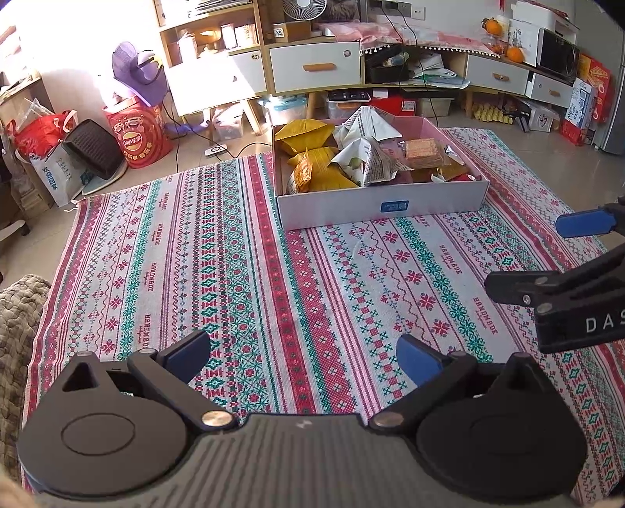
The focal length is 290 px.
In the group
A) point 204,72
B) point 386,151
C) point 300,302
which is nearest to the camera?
point 300,302

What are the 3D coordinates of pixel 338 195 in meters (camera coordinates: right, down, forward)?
(0.036, -0.073, 0.288)

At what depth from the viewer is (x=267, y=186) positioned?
38.5 cm

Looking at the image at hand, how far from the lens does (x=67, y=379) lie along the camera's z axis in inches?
2.56

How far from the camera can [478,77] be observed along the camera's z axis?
1.016 meters

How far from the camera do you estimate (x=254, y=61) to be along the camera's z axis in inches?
36.05

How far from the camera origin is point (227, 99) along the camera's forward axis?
102.3cm

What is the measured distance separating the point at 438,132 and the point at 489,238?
0.641 ft

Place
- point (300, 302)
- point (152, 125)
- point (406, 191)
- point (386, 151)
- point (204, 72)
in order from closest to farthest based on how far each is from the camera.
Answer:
point (300, 302) → point (406, 191) → point (386, 151) → point (204, 72) → point (152, 125)

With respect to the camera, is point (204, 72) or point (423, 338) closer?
point (423, 338)

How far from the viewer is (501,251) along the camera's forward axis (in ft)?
0.896

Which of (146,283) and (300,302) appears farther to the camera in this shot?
(146,283)

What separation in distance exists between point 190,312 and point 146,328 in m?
0.051

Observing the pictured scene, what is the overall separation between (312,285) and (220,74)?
3.516ft

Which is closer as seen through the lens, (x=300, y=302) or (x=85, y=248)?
(x=300, y=302)

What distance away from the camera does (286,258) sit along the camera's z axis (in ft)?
0.985

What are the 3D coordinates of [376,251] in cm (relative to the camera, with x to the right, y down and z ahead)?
(7.4, -1.7, 28.9)

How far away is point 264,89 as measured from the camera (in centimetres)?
102.3

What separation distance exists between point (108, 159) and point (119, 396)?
1.480 m

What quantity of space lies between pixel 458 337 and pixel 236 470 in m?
0.228

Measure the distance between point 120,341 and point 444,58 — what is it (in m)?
1.616

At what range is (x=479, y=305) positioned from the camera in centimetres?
23.5

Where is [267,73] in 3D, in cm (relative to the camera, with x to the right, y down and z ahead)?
(-14.2, -76.8, 96.3)
